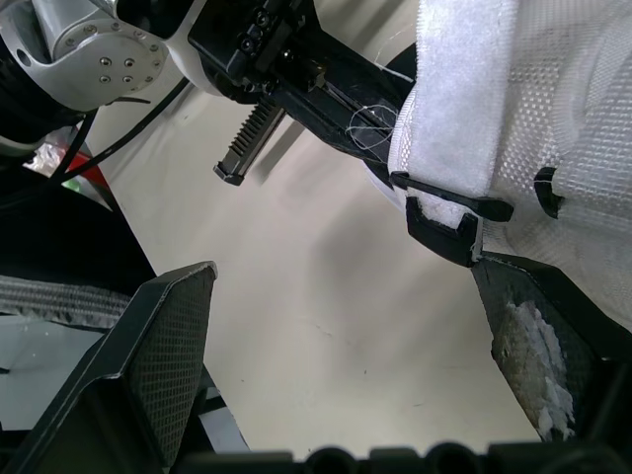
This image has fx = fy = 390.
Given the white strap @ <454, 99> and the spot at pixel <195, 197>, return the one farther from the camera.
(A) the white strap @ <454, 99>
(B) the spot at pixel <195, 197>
(B)
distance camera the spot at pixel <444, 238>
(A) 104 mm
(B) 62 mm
(A)
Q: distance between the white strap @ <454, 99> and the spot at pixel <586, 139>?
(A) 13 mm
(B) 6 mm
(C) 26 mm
(C)
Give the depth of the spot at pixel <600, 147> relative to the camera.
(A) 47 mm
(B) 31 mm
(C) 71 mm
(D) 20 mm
(C)
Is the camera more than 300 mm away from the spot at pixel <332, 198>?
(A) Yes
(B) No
(B)
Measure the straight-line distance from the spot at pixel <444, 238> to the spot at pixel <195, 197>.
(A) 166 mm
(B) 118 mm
(A)
